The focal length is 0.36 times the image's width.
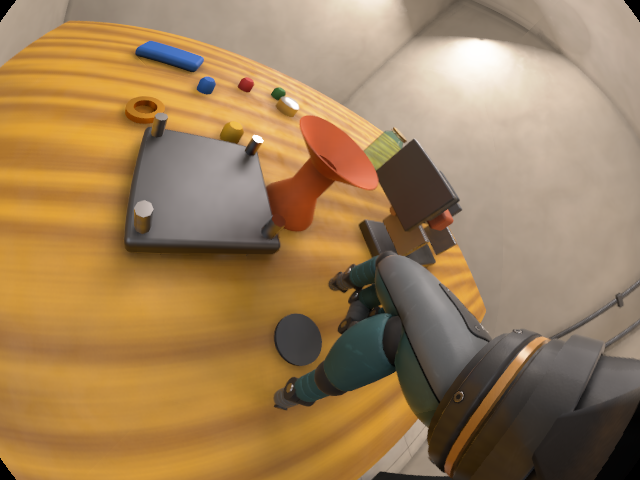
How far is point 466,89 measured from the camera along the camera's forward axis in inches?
57.03

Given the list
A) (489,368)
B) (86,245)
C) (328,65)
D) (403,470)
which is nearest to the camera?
(489,368)

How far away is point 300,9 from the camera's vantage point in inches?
51.99

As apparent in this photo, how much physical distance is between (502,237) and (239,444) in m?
1.847

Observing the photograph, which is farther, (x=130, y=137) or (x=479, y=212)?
(x=479, y=212)

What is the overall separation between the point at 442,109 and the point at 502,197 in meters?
0.935

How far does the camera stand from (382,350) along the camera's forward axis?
0.282 feet

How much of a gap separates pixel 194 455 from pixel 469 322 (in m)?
0.180

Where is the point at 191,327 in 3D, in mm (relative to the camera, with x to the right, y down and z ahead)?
(-93, 63, 143)

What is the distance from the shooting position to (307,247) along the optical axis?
10.30 inches

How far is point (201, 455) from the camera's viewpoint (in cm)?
9.3

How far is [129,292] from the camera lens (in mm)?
123

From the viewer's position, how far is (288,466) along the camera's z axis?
12.0 cm

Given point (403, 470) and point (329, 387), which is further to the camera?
point (403, 470)

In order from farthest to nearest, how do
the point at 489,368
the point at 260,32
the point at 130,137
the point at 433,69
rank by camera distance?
the point at 433,69
the point at 260,32
the point at 130,137
the point at 489,368

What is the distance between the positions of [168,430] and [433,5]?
3175 millimetres

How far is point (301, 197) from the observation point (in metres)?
0.241

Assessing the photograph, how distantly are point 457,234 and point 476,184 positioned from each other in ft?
1.389

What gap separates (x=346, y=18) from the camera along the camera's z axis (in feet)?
4.874

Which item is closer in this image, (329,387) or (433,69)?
(329,387)

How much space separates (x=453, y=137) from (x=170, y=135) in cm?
203.7

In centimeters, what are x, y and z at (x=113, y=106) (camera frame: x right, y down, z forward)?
(-24.5, -15.9, 16.6)

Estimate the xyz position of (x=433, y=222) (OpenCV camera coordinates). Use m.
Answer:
(0.182, -0.028, 0.343)
